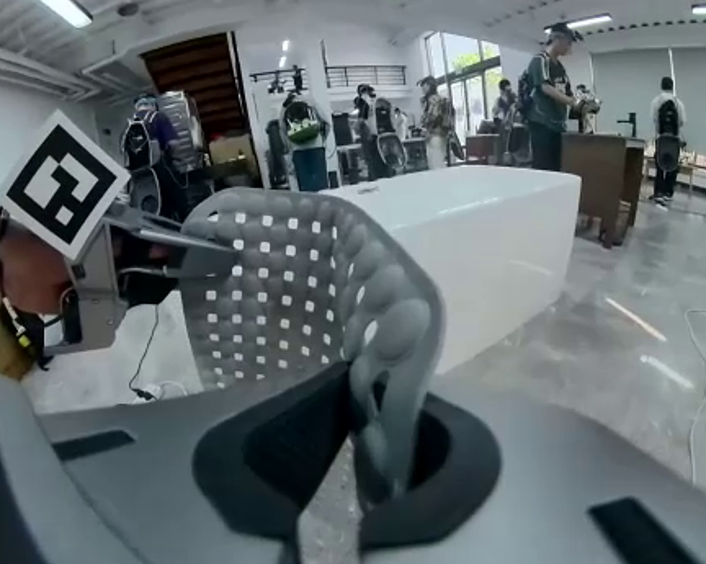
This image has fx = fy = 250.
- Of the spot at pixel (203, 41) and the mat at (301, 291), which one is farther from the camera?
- The spot at pixel (203, 41) is further away.
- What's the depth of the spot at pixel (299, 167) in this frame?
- Around 232cm.
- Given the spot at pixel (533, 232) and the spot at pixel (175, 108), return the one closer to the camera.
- The spot at pixel (533, 232).
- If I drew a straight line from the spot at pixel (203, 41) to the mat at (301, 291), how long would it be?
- Just about 423cm.
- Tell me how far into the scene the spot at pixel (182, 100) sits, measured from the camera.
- It's roughly 223cm from the lens.
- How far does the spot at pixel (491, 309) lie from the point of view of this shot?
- Around 78cm.
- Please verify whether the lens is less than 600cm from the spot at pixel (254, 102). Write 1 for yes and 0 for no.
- 1
